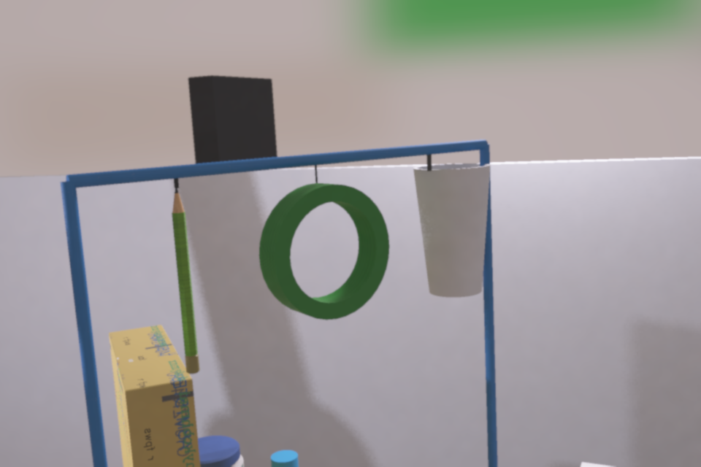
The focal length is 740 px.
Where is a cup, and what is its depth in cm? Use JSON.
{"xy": [453, 225], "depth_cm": 62.3}
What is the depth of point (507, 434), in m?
1.134
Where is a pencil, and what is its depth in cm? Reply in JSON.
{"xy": [185, 285], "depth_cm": 50.7}
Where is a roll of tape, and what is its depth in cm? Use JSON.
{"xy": [365, 265], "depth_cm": 57.7}
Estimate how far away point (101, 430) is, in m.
0.487
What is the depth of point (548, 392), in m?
1.099
